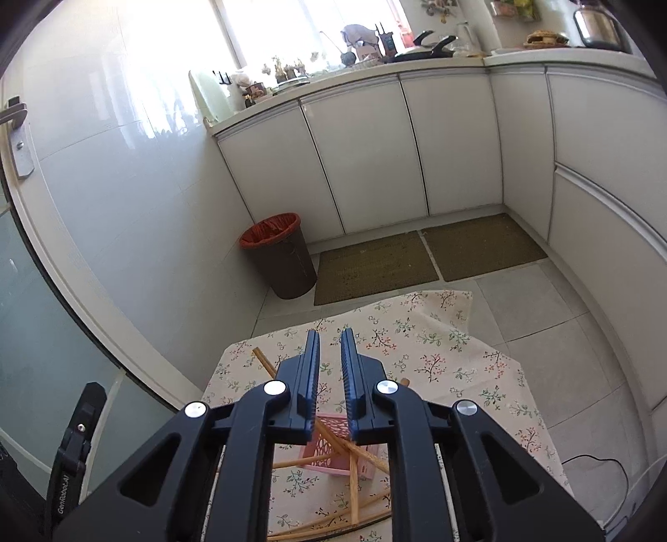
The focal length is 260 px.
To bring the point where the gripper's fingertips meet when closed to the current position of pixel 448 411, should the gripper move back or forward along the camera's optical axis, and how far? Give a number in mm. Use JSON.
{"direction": "back", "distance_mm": 63}

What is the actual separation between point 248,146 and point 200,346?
800 millimetres

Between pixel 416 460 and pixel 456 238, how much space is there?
3.787 ft

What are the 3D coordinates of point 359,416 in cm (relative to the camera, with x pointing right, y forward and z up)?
(0.9, 6.9, -4.3)

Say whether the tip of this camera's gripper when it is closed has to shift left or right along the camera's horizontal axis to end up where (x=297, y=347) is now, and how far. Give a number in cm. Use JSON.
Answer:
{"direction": "left", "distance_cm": 6.4}

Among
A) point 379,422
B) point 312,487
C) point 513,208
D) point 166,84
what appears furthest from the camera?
point 513,208

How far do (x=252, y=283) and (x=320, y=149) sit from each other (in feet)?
2.05

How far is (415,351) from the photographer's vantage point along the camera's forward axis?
0.42 meters

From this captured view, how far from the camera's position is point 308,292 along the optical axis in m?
1.08

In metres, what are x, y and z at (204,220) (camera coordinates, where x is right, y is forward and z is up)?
(-0.439, 0.822, 0.195)

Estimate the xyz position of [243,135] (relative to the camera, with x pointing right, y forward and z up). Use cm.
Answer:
(-35.4, 91.4, 58.1)

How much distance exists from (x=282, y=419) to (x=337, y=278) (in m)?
1.02

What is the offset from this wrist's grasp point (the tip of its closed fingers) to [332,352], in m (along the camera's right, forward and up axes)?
(0.006, 0.336, -0.106)

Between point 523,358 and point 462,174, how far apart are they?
0.79 meters

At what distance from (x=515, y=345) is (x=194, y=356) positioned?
932mm

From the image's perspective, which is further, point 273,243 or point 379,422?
point 273,243

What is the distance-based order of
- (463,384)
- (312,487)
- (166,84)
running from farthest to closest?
(166,84), (463,384), (312,487)

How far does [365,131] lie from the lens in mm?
885

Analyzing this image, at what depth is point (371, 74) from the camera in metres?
0.73

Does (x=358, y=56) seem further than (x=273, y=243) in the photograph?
Yes

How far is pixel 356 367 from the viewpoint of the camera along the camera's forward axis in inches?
3.53

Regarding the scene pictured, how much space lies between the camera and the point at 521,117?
591mm

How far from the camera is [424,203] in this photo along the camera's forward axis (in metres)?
1.06

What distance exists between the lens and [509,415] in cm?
26.2

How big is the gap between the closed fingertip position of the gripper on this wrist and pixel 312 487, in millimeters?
310

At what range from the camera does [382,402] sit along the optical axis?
0.236 feet

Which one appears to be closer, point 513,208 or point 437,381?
point 437,381
